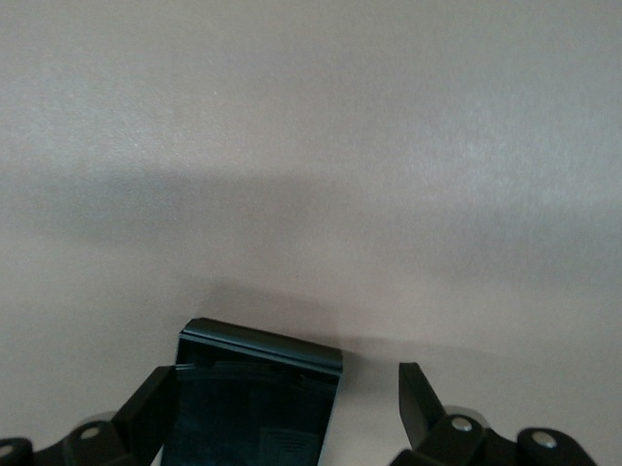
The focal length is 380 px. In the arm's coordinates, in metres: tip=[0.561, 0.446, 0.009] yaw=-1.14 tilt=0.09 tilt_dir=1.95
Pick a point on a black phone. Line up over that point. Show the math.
Black phone: at (259, 408)
Spot straight below the gripper: (288, 371)
Error right in the image: about -0.011 m
Error up in the image: about -0.010 m
Image right, in the arm's axes = (cos(yaw), sin(yaw)) = (cos(-1.14), sin(-1.14)) = (0.418, -0.909)
Image up, in the arm's axes = (-sin(yaw), cos(yaw)) = (0.909, 0.418)
Move = error right * image right + error up * image up = -0.011 * (0.418, -0.909) + (-0.010) * (0.909, 0.418) = (-0.014, 0.006) m
New position = tip + move = (0.561, 0.446) + (-0.014, 0.006) = (0.547, 0.452) m
Length of the move = sqrt((-0.014)^2 + 0.006^2) = 0.015 m
Lined up already (within 0.02 m)? 0.015 < 0.02, so yes
